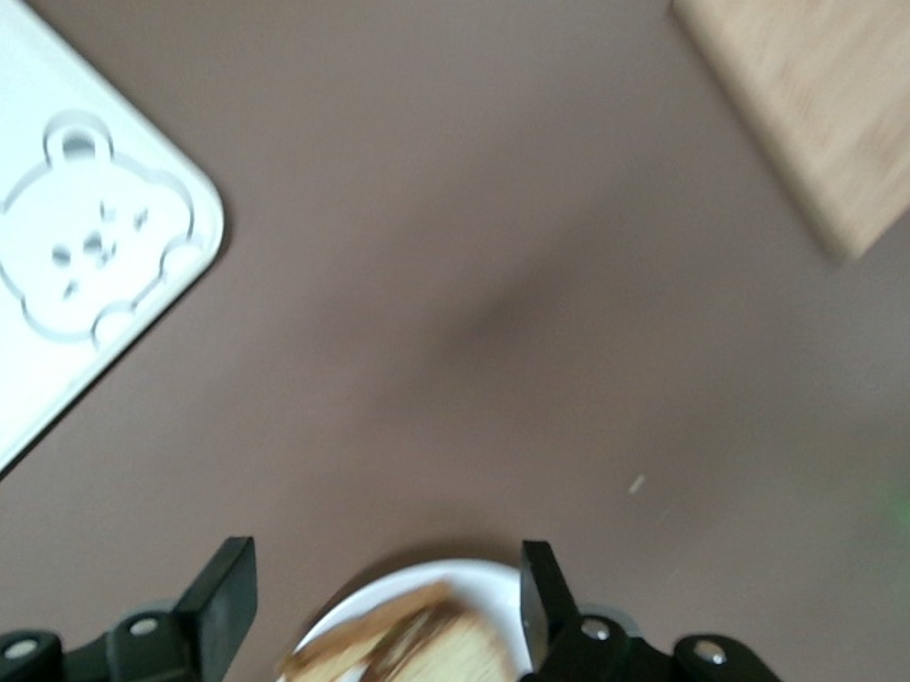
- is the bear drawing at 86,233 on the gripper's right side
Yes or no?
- No
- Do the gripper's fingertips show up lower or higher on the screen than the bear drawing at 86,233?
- In the photo, the gripper's fingertips appear lower than the bear drawing at 86,233.
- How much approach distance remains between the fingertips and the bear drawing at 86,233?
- The bear drawing at 86,233 is 18.9cm ahead.
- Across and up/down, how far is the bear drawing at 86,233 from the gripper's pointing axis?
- It's 18.7cm to the left and 10.8cm up in the gripper's frame.
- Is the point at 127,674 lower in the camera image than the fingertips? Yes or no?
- Yes.
